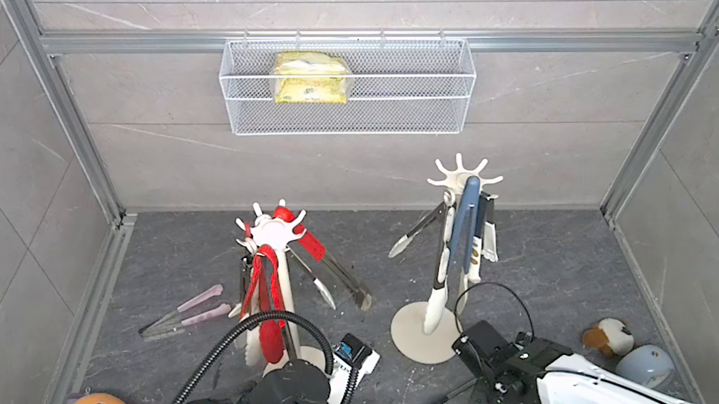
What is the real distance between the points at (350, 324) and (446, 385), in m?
0.22
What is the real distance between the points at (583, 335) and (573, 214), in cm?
35.1
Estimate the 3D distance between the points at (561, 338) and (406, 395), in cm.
33.4
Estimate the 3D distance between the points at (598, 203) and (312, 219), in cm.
70.3
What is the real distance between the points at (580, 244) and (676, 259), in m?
0.18
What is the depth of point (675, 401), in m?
0.50
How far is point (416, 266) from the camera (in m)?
1.13
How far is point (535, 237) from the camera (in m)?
1.18
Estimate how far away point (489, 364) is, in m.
0.69
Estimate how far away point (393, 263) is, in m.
1.14
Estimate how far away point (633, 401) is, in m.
0.52
